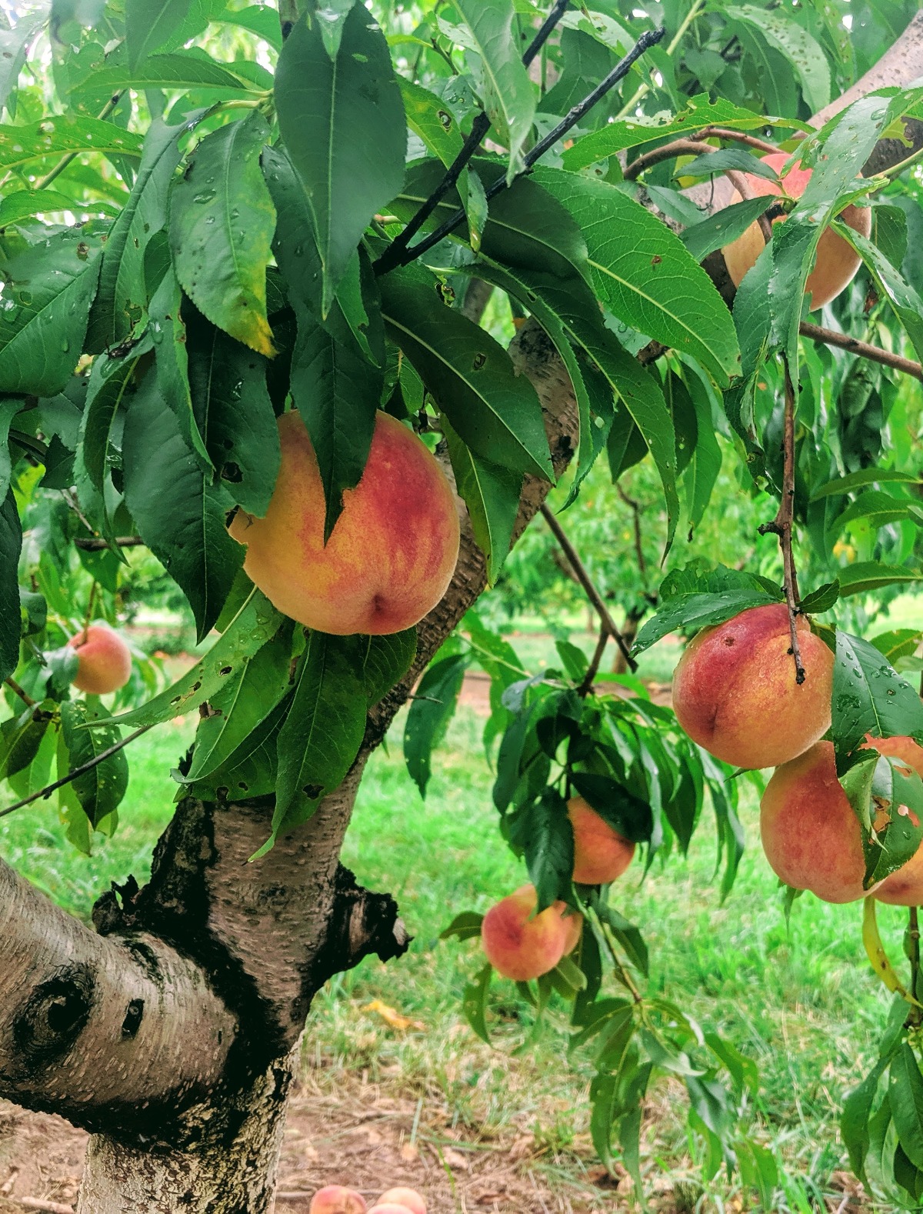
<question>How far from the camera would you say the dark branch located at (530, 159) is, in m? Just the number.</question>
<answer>0.433</answer>
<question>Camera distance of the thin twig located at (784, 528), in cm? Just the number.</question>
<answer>54.1</answer>
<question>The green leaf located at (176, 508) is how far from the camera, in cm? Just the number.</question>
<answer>42.4</answer>
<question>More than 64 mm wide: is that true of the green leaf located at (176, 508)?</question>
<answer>no</answer>
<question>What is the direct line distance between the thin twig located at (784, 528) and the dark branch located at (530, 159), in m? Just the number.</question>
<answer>0.192</answer>
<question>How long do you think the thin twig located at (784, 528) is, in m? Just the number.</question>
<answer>0.133</answer>
